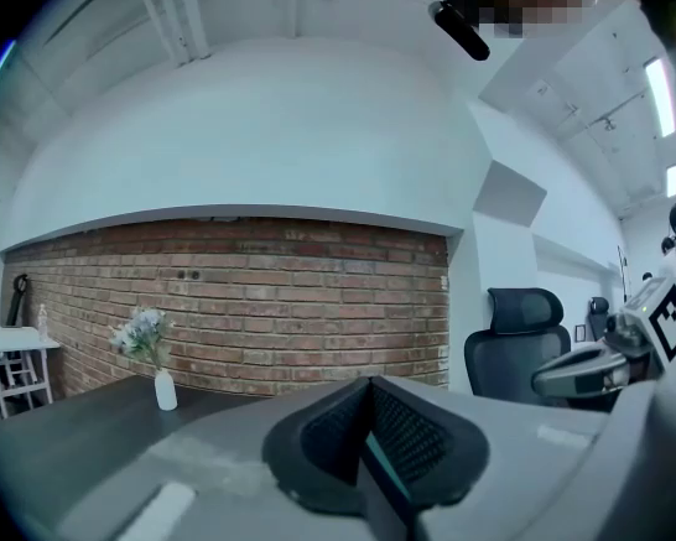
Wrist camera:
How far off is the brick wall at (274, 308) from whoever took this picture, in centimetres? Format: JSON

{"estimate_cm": 66.5}

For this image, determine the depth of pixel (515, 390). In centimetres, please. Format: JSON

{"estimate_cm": 37.9}

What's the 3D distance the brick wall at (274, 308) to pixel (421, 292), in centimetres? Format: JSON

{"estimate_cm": 58.2}

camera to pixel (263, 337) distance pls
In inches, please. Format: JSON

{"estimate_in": 25.3}

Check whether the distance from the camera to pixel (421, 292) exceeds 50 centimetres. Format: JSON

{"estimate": true}

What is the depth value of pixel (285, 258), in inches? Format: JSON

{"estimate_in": 27.7}

